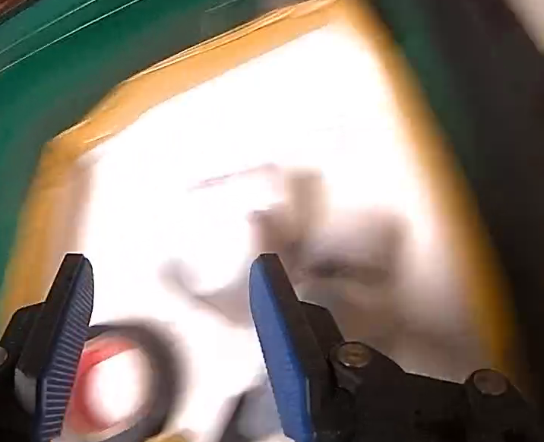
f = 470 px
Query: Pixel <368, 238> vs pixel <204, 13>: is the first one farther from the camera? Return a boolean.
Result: False
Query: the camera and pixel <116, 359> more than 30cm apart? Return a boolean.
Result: False
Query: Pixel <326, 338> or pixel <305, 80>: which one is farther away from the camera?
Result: pixel <305, 80>
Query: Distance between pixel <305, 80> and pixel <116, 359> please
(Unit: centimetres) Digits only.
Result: 15.9
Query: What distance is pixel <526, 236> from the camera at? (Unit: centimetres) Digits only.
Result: 16.0
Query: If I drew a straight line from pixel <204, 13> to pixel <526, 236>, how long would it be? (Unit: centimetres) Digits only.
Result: 27.0
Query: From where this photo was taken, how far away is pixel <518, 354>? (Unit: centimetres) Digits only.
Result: 14.1
